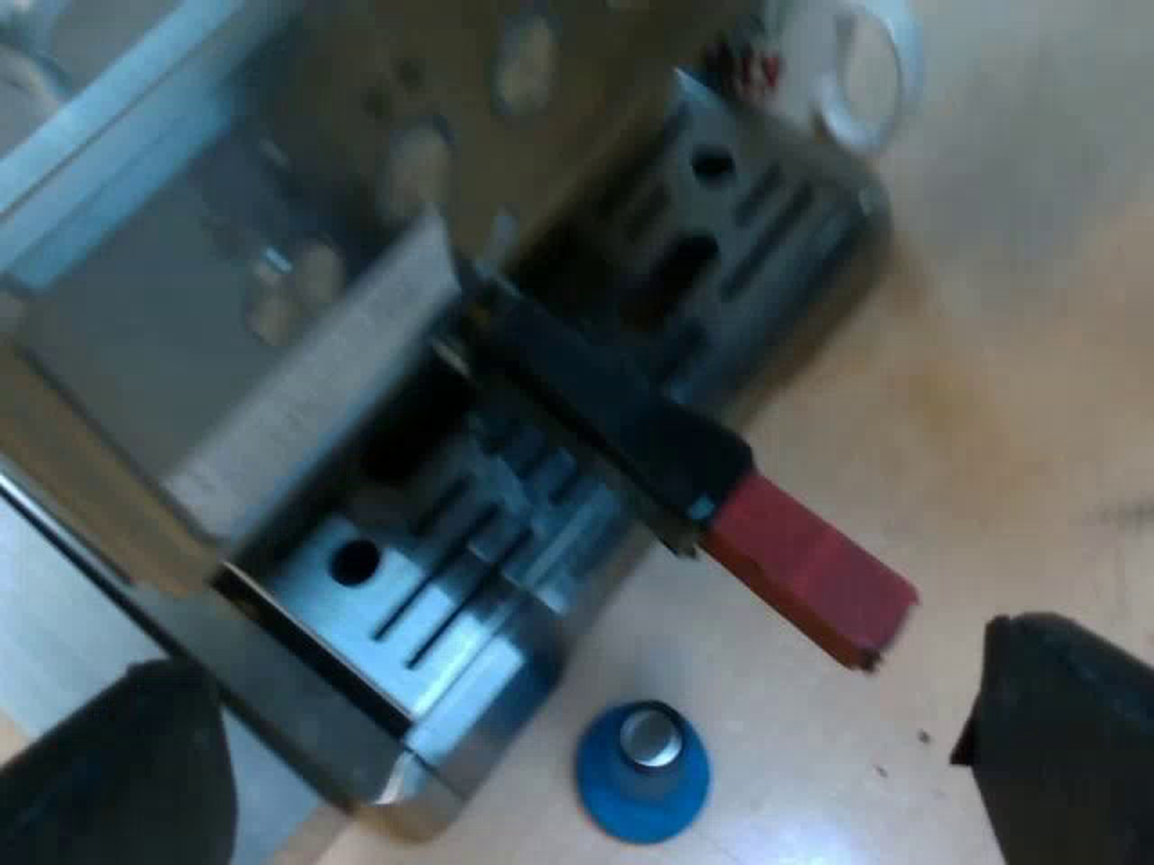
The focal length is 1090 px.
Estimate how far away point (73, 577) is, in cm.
39.7
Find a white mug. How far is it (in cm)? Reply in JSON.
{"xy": [862, 72], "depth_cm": 52.0}
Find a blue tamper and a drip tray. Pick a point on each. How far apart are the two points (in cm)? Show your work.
Blue tamper: pixel (642, 775), depth ≈ 35.9 cm
Drip tray: pixel (451, 577), depth ≈ 38.9 cm
Difference across the image ≈ 9.1 cm
Depth difference = 38.9 - 35.9 = 3.0 cm
Straight-line distance = √(difference across the image² + depth difference²) = √(9.1² + 3.0²) = 9.6 cm
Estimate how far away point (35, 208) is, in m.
0.137
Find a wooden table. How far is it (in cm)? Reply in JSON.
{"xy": [1010, 361], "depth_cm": 48.8}
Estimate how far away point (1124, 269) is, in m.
0.506
